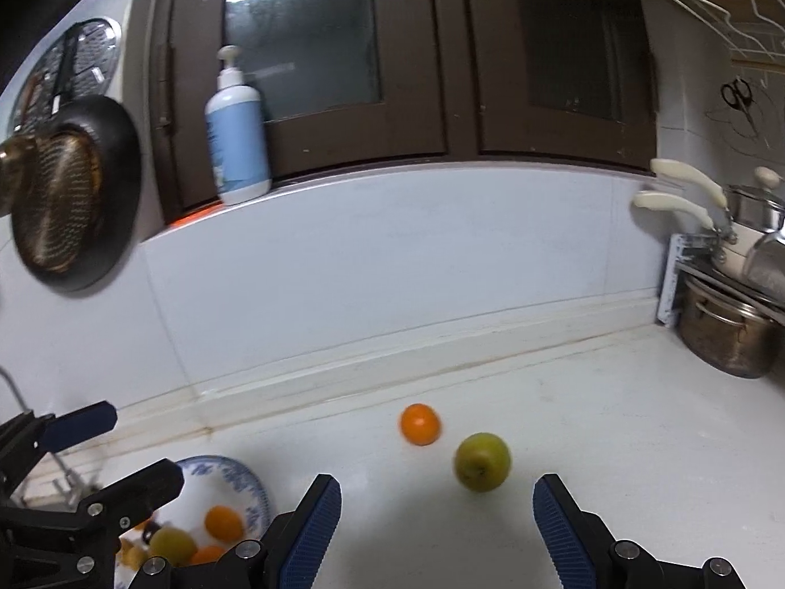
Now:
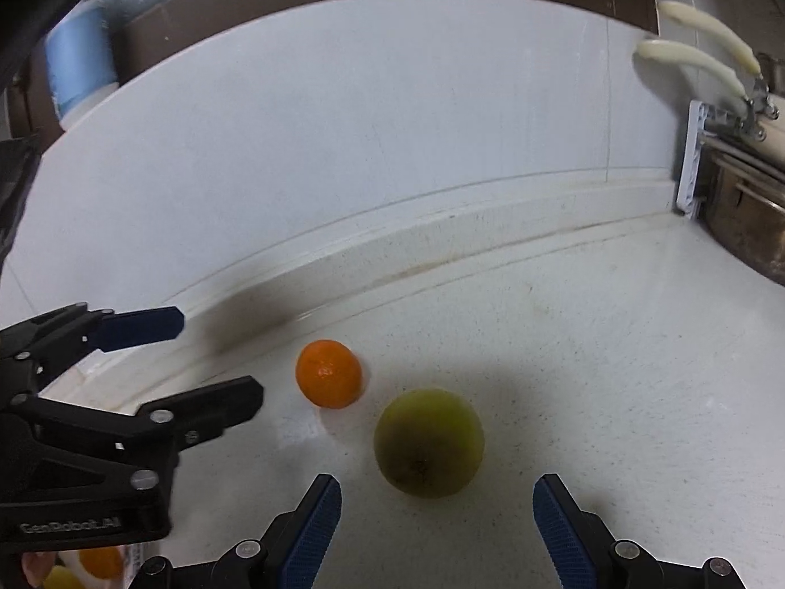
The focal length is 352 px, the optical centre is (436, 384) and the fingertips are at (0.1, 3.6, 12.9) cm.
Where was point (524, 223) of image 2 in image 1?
[541, 337]
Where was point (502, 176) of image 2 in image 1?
[527, 303]
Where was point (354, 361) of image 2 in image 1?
[438, 418]
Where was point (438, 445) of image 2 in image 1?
[477, 468]
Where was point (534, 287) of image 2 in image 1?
[544, 383]
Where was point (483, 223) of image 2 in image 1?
[514, 337]
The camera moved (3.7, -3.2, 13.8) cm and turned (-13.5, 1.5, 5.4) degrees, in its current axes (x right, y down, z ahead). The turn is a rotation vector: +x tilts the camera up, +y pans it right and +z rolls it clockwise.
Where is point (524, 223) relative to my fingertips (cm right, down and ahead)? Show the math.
Same point in image 1: (541, 337)
Lens distortion: too large to triangulate
Depth ~ 29.4 cm
Right of the camera ~ 8.1 cm
Down from the camera ~ -14.8 cm
Offset = (right, down, depth) - fingertips = (8.1, -14.8, 29.4) - (0.1, 3.6, 12.9) = (8.0, -18.4, 16.5) cm
Between the fingers? no
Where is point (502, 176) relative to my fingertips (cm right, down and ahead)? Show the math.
Same point in image 1: (527, 303)
Lens distortion: too large to triangulate
Depth ~ 26.8 cm
Right of the camera ~ 5.8 cm
Down from the camera ~ -18.4 cm
Offset = (right, down, depth) - fingertips = (5.8, -18.4, 26.8) - (0.1, 3.6, 12.9) = (5.7, -22.0, 13.9) cm
Between the fingers? no
